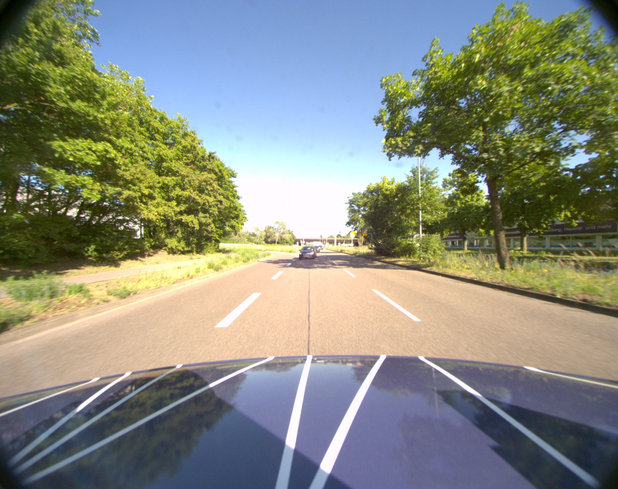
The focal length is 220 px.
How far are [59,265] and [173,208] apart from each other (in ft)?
23.0

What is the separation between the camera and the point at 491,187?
9.06 m

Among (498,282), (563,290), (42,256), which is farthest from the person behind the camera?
(42,256)

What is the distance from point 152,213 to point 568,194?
114ft

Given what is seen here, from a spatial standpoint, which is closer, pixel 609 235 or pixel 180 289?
pixel 180 289

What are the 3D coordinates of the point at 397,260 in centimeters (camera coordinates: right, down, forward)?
(619, 93, 1537)

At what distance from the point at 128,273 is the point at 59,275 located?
214 cm

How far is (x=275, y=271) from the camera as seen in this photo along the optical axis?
14.1 m

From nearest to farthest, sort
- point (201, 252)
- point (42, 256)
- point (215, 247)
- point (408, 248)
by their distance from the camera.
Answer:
point (42, 256) → point (408, 248) → point (201, 252) → point (215, 247)

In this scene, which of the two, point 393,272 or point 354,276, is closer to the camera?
point 354,276

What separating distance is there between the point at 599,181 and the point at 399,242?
19.0 meters

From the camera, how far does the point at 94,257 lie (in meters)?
10.8

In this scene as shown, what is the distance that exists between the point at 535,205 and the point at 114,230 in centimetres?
3722

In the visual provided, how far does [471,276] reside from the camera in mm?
8642

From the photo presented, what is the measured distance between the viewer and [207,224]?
17318 mm

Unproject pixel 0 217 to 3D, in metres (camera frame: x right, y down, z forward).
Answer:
(-10.90, -1.03, 7.64)

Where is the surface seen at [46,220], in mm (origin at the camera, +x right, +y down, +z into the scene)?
(-9932, -987, 8175)

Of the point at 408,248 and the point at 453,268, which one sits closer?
the point at 453,268

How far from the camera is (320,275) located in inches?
458

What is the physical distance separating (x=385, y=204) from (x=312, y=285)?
41.6 ft

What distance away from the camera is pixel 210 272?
12107 millimetres

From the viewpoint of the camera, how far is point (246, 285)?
366 inches

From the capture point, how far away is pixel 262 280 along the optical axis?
10.7 meters
